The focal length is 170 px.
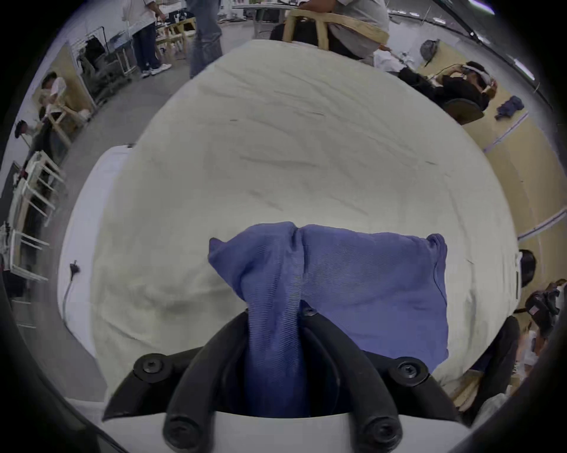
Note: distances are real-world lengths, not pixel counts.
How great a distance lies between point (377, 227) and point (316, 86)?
1.071 ft

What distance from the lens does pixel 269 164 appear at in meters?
0.191

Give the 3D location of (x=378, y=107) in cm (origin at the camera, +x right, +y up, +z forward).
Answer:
(22.5, 28.7, 29.1)

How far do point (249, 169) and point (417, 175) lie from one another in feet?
0.936

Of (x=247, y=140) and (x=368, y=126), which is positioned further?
(x=368, y=126)

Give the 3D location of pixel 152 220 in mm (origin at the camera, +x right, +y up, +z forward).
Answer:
(-147, 8, 151)

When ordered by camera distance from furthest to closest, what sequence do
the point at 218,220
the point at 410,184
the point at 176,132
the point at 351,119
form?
the point at 351,119, the point at 410,184, the point at 176,132, the point at 218,220

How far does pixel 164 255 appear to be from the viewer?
14.2cm

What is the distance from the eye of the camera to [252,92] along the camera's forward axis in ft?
0.790

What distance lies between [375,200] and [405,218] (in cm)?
5.6

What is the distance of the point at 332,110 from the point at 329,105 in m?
0.016

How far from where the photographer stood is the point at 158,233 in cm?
14.8

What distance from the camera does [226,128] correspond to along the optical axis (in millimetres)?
202

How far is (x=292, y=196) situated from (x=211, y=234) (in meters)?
0.094

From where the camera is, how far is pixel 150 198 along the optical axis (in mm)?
158

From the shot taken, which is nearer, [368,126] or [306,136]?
[306,136]

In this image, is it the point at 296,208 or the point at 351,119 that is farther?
the point at 351,119

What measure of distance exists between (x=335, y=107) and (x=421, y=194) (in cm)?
22.0

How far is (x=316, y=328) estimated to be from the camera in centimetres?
7.0

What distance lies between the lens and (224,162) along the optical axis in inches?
7.25

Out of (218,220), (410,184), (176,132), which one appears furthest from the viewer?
(410,184)

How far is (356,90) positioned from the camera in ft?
0.998

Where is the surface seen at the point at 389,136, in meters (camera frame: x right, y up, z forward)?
(0.203, 0.175, 0.252)
